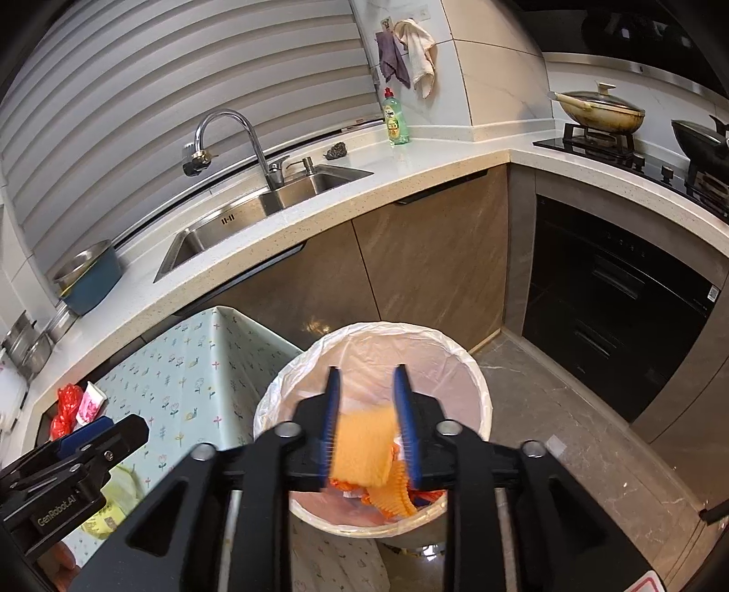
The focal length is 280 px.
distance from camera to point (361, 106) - 0.972 m
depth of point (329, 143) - 0.950 m
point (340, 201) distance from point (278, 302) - 0.240 m
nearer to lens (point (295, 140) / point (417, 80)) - point (417, 80)
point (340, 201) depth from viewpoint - 0.516 m
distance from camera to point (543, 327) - 0.886 m
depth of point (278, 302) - 0.569 m
